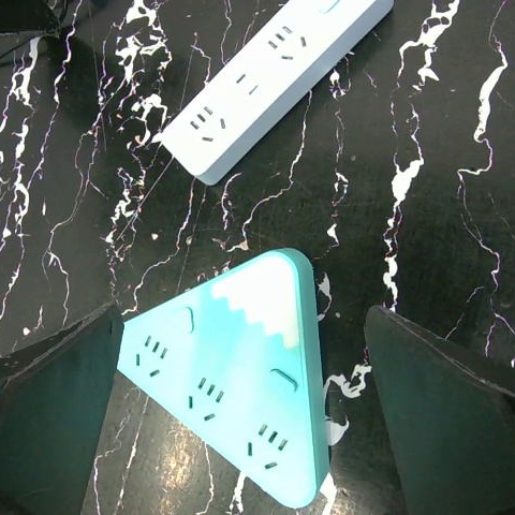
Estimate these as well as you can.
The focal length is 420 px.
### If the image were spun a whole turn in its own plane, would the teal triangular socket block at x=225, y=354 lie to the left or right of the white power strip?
Left

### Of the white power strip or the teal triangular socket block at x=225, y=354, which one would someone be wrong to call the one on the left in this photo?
The white power strip

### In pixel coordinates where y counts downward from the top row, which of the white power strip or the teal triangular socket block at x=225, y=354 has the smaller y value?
The white power strip

